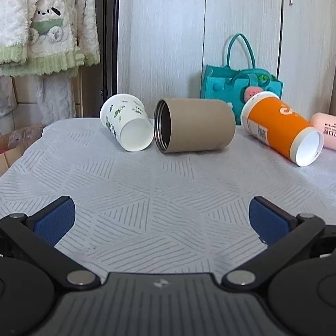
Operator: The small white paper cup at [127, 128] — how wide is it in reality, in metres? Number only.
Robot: 0.060
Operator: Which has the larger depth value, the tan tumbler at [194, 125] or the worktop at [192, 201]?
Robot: tan tumbler
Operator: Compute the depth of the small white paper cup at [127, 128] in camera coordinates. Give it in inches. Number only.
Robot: 14.6
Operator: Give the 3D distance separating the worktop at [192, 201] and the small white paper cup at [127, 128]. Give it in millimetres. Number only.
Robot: 147
